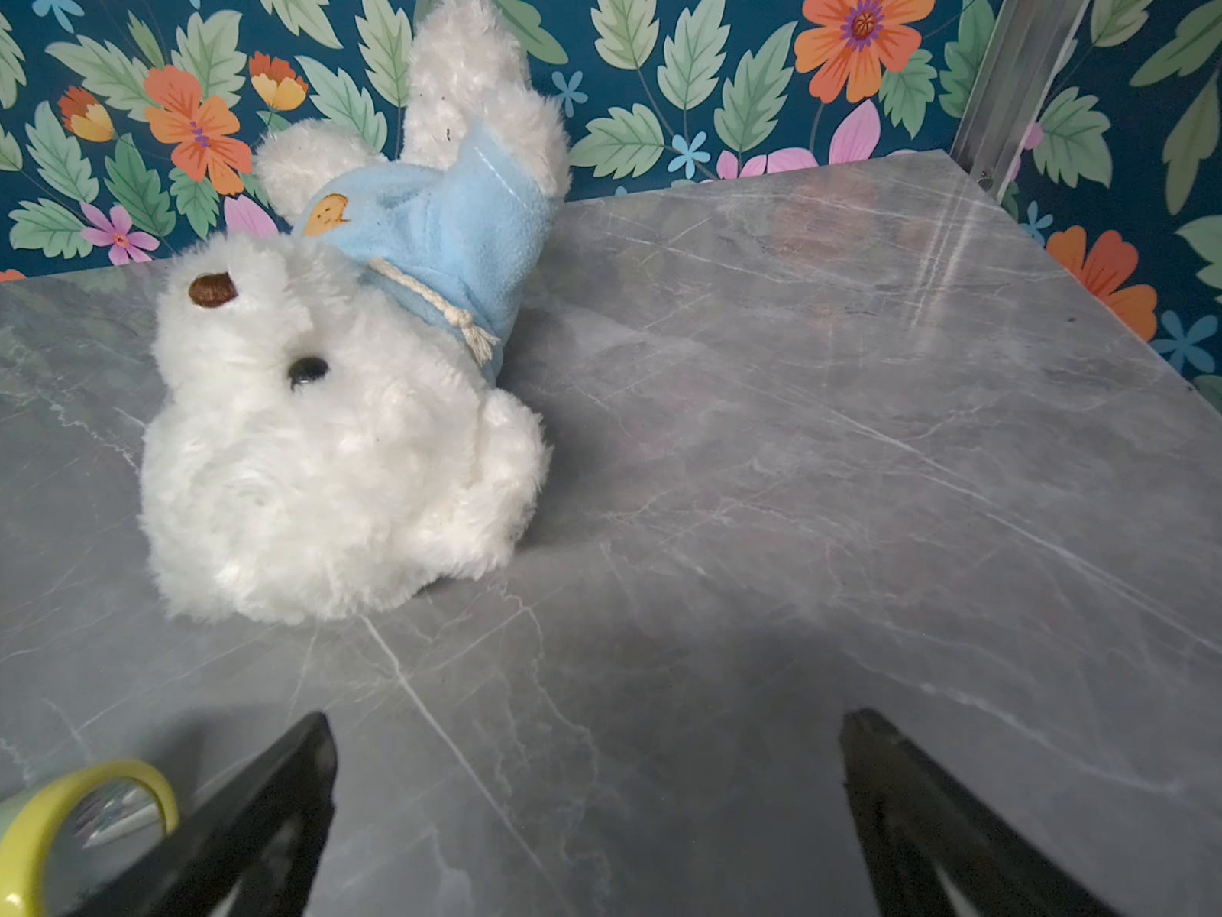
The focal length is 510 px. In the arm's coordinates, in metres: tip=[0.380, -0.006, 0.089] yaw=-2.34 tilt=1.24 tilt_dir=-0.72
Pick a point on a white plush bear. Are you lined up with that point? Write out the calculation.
White plush bear: at (346, 469)
Spot straight below the gripper: (614, 827)
Error right in the image ≈ -0.067 m
Error up in the image ≈ 0.066 m
Image right, in the arm's axes = (cos(yaw), sin(yaw)) = (cos(-2.34), sin(-2.34)) = (-0.696, -0.718)
Image up, in the arm's axes = (-sin(yaw), cos(yaw)) = (0.718, -0.696)
Move = error right * image right + error up * image up = -0.067 * (-0.696, -0.718) + 0.066 * (0.718, -0.696) = (0.094, 0.002) m
Goal = tip + move = (0.380, -0.006) + (0.094, 0.002) = (0.474, -0.004) m
Distance to move = sqrt(0.094^2 + 0.002^2) = 0.094 m
Lined up (within 0.02 m)? 0.094 >= 0.02, so no
